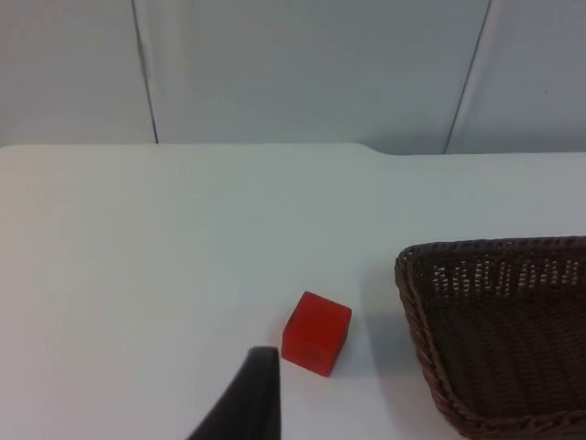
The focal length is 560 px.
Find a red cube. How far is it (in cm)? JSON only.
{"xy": [316, 329], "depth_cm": 49.8}
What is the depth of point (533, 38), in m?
0.68
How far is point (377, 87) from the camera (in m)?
0.71
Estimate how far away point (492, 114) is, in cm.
76.1
